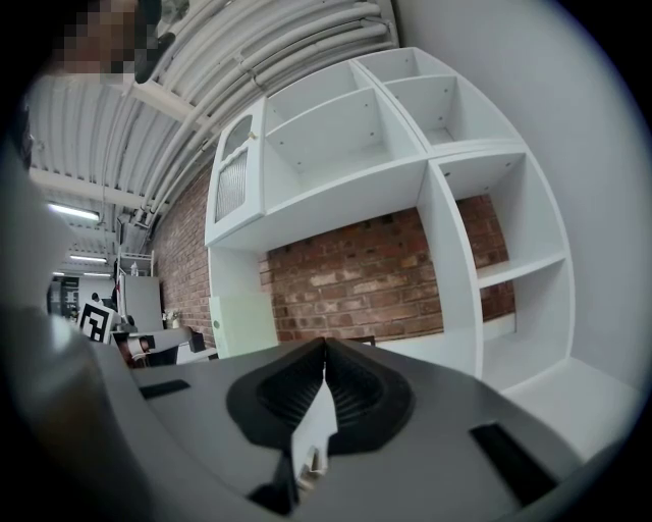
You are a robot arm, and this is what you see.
> is the surface at [276, 228] more distant from the lens than the surface at [336, 285]
Write 1 for yes and 0 for no.
0
> If I'm looking through this camera, how far away is the surface at [366, 253] (cm)?
59.1 cm
> Compare the depth of the surface at [377, 301] and the surface at [295, 320]; which is closer to the camera?
The surface at [377, 301]
> What's the length of the vector from the surface at [276, 228] to the surface at [336, 285] (cm)?
32.3 cm
> Which is nearest the camera out of the surface at [446, 141] and the surface at [447, 288]?
The surface at [447, 288]
